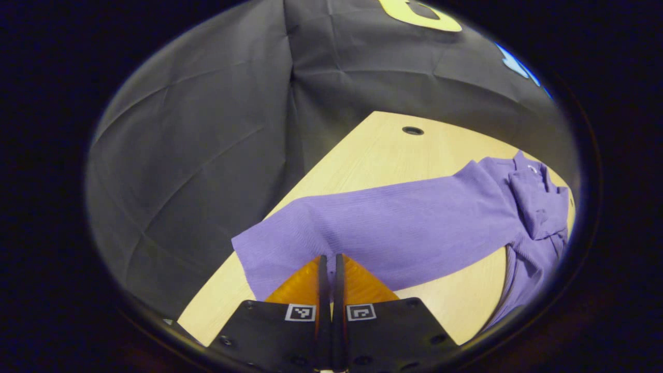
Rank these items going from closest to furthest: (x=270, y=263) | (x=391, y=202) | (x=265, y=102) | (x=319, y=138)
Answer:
(x=270, y=263) < (x=391, y=202) < (x=265, y=102) < (x=319, y=138)

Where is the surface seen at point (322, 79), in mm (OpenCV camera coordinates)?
(-39, -539, 565)

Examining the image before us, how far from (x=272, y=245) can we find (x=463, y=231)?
21.9 centimetres

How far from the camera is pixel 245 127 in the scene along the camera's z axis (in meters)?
0.536

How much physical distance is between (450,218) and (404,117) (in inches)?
16.48

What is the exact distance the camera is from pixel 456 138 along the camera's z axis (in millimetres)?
324

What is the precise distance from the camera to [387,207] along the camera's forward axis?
0.185 m

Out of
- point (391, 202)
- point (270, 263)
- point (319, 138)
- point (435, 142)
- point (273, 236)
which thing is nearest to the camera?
point (270, 263)

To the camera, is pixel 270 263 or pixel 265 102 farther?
pixel 265 102

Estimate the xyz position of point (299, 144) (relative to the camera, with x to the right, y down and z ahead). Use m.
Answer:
(-0.174, -0.265, 0.832)

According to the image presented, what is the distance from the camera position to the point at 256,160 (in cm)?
62.7

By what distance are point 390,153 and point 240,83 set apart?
62.4 cm

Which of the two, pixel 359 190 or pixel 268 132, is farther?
pixel 268 132

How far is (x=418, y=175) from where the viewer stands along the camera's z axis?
0.768 feet

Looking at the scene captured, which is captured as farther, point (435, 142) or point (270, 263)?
point (435, 142)

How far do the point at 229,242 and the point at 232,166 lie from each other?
0.376 meters

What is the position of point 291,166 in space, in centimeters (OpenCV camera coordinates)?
(-20.7, -12.7, 82.4)

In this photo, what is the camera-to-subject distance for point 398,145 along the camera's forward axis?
309mm

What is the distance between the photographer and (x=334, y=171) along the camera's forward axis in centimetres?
26.0

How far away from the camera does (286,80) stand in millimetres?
596

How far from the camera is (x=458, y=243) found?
13.2cm

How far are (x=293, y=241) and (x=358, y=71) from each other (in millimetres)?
665

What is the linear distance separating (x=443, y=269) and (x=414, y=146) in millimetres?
273
